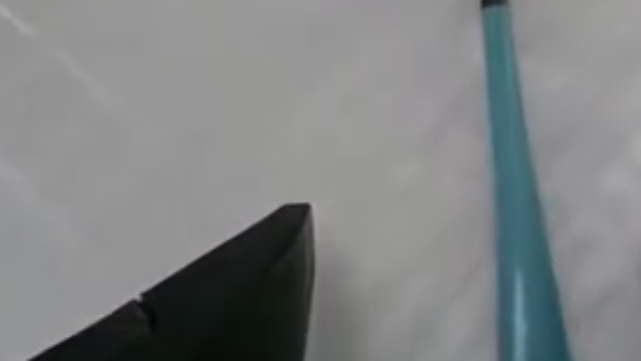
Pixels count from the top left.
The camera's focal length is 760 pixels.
Q: Give me the range from the camera to the surface at column 402, row 236.
A: 4 in.
Q: For my depth test, please say which of the surface at column 611, row 341 and the surface at column 264, row 78 is the farther object.
A: The surface at column 264, row 78 is further.
Q: Is the surface at column 569, row 31 more than 8 in from where the picture was taken? Answer yes or no.
A: No.
Q: Using depth, how far is the surface at column 134, row 271 from the surface at column 488, row 8?
A: Straight line: 3 in.
